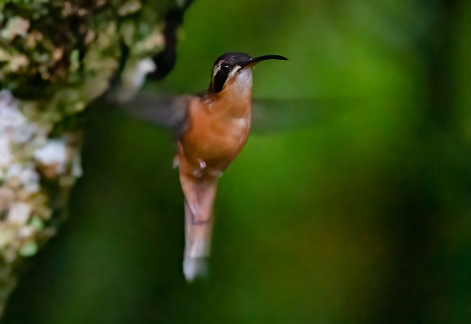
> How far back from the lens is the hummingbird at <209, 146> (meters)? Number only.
0.280
